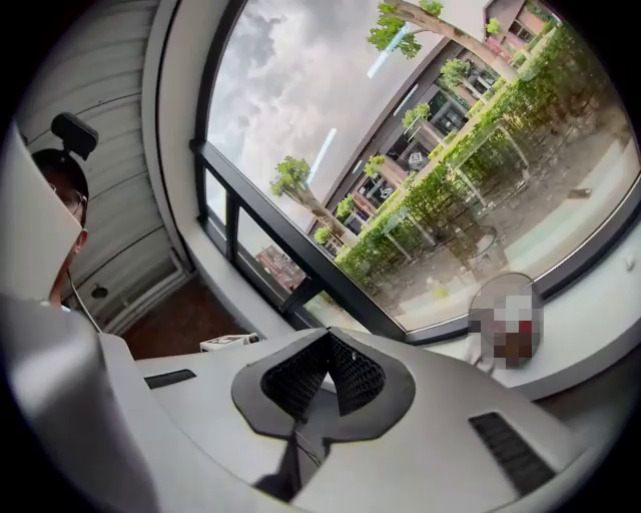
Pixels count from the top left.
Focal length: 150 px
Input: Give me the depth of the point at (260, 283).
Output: Somewhere near 1.23 meters.
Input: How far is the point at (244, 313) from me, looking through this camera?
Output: It's about 1.13 meters away.
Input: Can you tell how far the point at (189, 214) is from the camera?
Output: That's 1.21 meters.
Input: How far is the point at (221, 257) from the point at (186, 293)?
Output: That's roughly 1.07 meters.
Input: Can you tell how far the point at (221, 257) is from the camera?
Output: The point at (221, 257) sits about 1.28 meters away.
